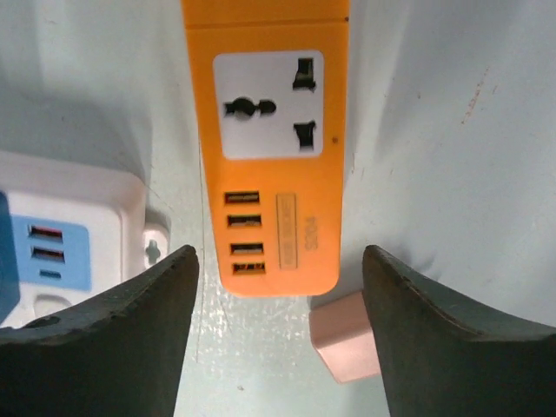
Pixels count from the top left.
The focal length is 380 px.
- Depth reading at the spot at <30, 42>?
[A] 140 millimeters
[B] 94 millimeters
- A
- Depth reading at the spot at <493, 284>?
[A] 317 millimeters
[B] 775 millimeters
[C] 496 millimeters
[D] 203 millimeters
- D
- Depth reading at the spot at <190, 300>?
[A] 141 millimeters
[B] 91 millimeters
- A
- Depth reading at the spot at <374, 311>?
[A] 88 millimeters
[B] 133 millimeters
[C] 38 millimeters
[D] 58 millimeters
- B
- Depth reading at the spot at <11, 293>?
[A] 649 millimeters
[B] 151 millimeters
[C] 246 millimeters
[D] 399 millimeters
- B
